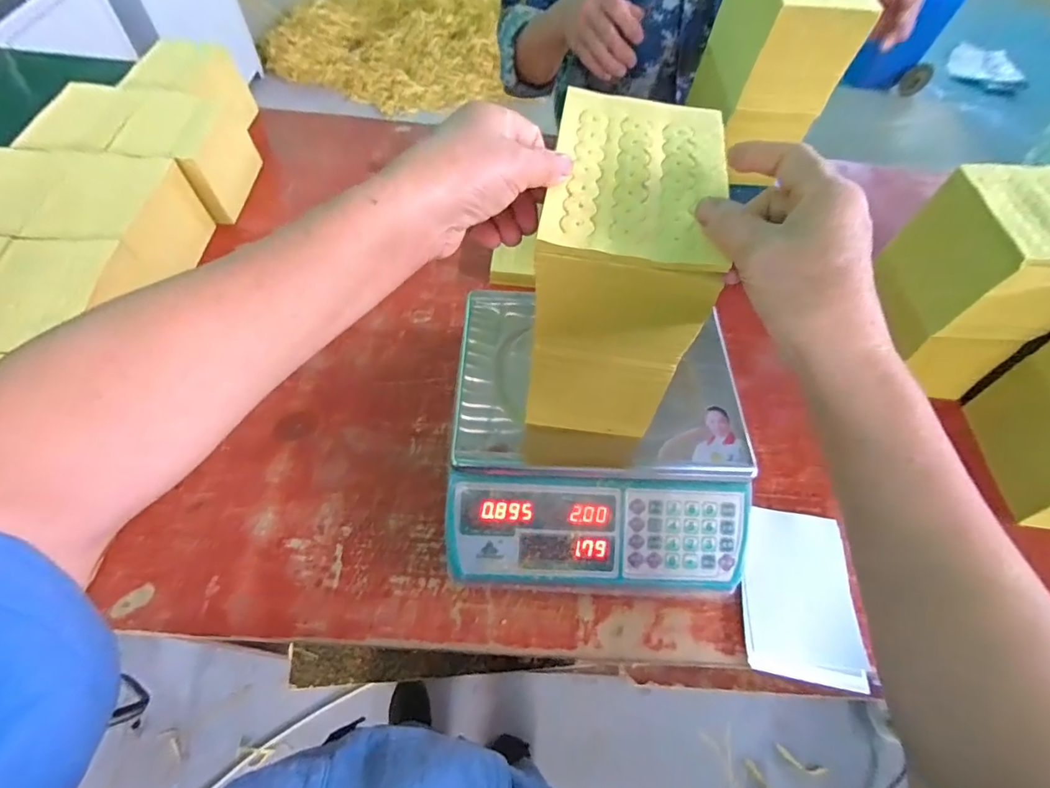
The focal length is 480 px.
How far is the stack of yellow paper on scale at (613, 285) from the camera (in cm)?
40.9
